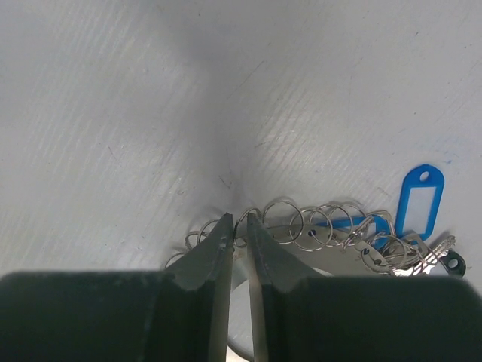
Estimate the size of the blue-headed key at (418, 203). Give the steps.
Actual span ≈ 4.0 cm
Opposite edges: (412, 230), (428, 164)
Span in the image = √((428 - 412)² + (230 - 164)²) = 68 px
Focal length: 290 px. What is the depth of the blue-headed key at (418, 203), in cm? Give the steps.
Distance from the camera = focal length × actual span / span in the image = 290 × 4.0 / 68 = 17.1 cm
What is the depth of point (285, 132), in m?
0.145
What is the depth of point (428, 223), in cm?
17.0
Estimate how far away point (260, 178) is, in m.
0.153
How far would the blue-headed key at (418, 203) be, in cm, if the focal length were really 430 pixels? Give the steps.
Distance from the camera = focal length × actual span / span in the image = 430 × 4.0 / 68 = 25.3 cm
